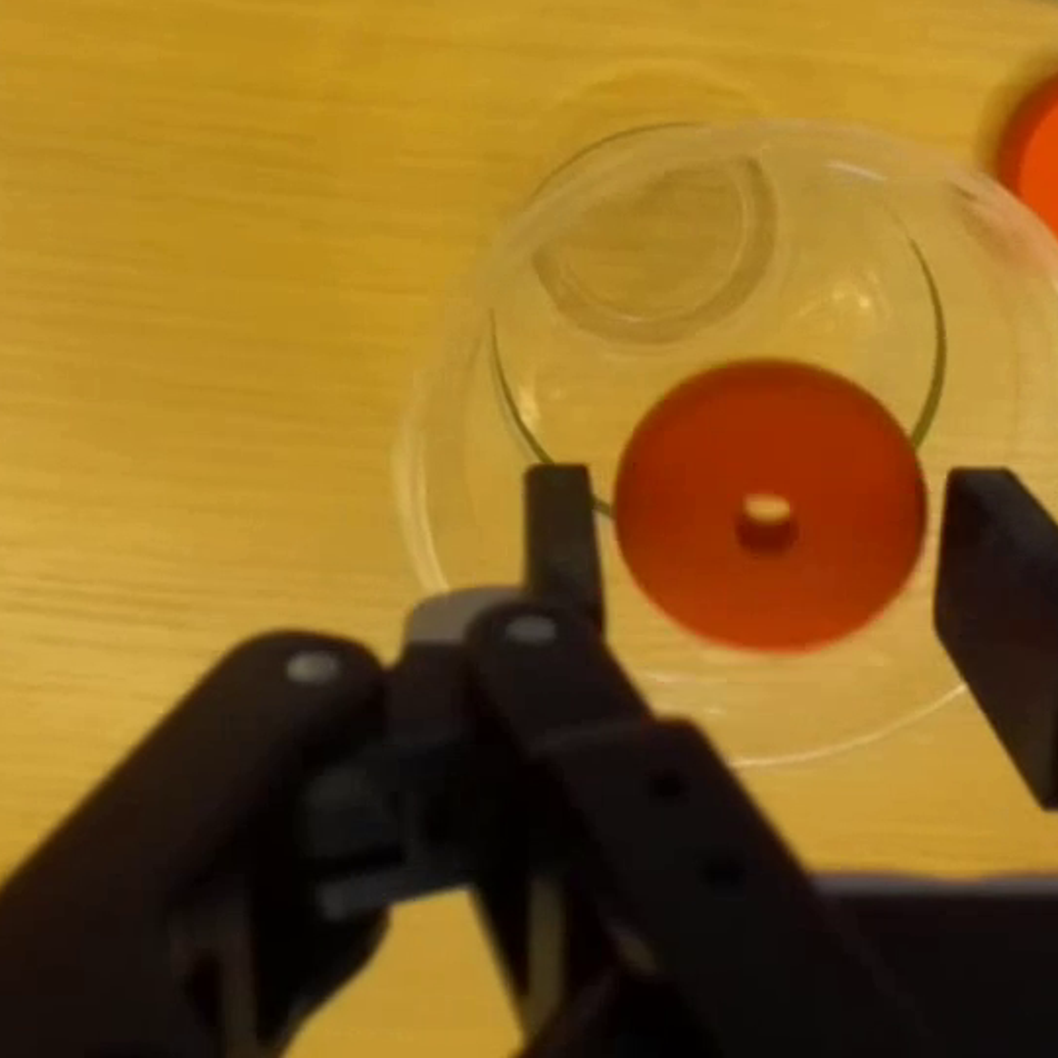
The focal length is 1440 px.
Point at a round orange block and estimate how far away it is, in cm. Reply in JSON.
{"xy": [723, 596], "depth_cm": 17.4}
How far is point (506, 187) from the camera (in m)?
0.285
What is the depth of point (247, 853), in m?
0.097
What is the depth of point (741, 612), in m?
0.174
